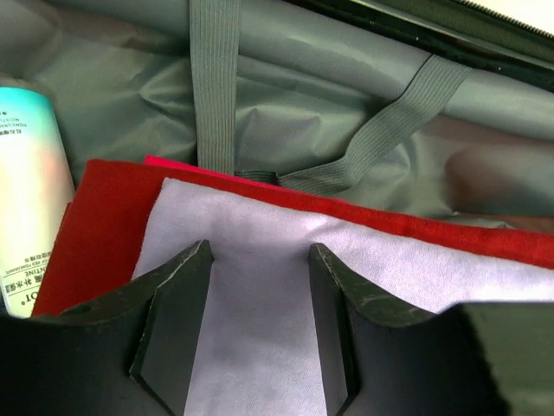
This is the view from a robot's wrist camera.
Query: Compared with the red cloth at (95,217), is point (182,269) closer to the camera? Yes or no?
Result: yes
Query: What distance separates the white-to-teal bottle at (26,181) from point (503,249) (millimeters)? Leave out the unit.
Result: 241
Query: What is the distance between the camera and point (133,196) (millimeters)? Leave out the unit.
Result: 155
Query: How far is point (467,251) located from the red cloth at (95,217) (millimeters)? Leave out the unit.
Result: 174
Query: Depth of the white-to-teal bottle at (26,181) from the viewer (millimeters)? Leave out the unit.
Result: 173
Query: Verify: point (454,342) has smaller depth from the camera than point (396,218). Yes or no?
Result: yes
